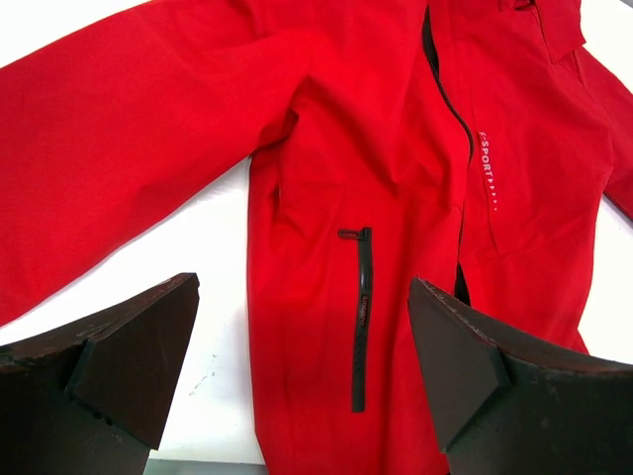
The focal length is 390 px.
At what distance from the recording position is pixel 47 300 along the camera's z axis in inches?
11.92

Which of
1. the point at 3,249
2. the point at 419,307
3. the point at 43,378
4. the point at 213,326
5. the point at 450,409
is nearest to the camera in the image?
the point at 43,378

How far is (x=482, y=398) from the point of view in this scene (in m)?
0.082

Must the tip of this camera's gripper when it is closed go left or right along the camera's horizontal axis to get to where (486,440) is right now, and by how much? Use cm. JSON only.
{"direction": "right", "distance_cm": 4.1}

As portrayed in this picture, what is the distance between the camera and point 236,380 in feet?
1.137

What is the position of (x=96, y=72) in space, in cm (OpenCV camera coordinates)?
(-16.9, -12.9, 29.5)

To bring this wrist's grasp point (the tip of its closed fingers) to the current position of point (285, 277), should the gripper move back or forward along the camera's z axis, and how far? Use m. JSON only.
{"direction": "forward", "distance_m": 0.202}

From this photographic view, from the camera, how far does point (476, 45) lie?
456 mm

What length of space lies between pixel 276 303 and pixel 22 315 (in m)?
0.195

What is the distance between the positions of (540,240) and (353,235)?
21.8cm

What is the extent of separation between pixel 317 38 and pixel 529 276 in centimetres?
32.6

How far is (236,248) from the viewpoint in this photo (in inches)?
14.07

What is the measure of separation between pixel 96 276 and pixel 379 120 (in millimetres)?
279

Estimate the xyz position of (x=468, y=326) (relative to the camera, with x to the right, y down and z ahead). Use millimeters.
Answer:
(36, 20, 93)

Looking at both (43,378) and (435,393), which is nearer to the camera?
(43,378)

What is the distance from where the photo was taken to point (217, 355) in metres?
0.343

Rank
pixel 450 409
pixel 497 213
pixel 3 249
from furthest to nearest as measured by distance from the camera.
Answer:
pixel 497 213
pixel 3 249
pixel 450 409

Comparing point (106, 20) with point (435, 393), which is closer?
point (435, 393)

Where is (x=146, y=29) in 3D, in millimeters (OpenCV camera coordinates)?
(-138, -172, 312)

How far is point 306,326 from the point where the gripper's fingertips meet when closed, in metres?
0.215

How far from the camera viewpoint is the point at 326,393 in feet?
1.192

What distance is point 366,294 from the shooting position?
15.31 inches

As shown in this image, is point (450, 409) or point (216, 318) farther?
point (216, 318)

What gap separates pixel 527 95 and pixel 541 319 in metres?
0.264

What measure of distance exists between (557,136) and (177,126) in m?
0.426

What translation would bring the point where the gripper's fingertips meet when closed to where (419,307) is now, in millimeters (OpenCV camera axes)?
(41, 6, -17)

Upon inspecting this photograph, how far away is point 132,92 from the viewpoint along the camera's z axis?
0.973ft
